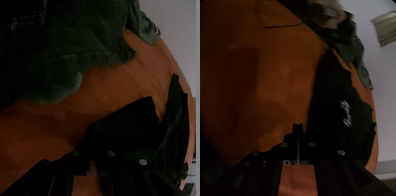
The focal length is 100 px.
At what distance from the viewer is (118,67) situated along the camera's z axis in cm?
19.5

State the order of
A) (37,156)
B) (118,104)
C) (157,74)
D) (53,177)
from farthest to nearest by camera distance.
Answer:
(157,74) → (118,104) → (37,156) → (53,177)

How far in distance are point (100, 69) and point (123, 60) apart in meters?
0.061

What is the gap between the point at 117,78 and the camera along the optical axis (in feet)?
0.610

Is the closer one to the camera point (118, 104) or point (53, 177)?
point (53, 177)

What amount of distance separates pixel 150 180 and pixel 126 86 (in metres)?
0.170

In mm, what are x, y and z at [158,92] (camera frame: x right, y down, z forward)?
(171, -19, 257)

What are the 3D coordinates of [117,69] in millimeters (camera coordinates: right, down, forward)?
(38, -56, 193)

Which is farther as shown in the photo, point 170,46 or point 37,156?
point 170,46

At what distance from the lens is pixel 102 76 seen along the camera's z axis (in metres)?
0.170

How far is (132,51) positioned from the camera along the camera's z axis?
21.3 cm

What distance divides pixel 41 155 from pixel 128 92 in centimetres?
17.6

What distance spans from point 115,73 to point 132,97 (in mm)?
57

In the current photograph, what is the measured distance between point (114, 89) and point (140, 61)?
142mm

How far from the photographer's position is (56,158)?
103 millimetres

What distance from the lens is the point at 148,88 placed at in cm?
23.4

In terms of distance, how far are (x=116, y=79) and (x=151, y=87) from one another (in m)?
0.121

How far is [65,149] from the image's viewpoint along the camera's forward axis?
113 mm

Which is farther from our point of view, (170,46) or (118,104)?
(170,46)

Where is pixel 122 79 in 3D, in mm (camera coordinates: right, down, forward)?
(48, -37, 194)

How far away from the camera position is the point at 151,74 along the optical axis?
0.865 feet

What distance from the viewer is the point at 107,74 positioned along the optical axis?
17.6 centimetres

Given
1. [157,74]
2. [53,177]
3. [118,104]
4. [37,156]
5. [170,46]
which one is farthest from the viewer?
[170,46]
